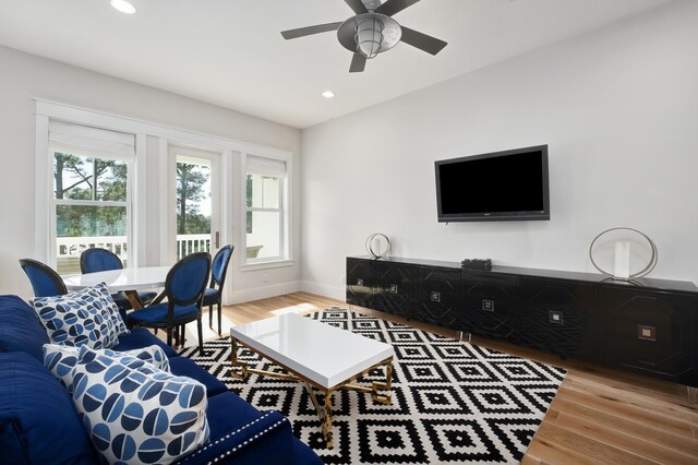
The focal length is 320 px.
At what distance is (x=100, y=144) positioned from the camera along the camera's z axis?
3594 millimetres

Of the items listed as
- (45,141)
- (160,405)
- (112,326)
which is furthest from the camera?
(45,141)

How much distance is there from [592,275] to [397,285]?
73.3 inches

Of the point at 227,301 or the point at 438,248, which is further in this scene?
the point at 227,301

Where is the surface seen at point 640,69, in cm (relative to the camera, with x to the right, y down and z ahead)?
(242, -135, 266)

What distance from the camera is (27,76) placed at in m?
3.16

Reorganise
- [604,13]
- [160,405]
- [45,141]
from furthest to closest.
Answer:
1. [45,141]
2. [604,13]
3. [160,405]

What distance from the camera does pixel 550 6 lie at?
253 cm

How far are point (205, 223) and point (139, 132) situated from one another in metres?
1.37

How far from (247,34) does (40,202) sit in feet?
8.70

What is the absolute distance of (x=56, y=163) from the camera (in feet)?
11.2

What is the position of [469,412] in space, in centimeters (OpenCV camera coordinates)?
(77, 114, 204)

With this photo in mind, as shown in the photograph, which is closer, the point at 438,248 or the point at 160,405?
the point at 160,405

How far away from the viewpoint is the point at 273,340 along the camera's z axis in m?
2.19

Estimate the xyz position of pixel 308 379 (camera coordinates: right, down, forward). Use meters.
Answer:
(-0.23, 0.82, 1.78)

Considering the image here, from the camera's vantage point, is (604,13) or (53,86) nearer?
(604,13)

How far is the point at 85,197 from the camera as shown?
3.59 meters

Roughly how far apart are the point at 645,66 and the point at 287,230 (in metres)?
4.75

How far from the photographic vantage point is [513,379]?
2.47 m

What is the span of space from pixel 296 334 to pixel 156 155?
3.12 metres

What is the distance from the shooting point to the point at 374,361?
1931mm

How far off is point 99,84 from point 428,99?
379 cm

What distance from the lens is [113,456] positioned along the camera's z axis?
0.77 metres
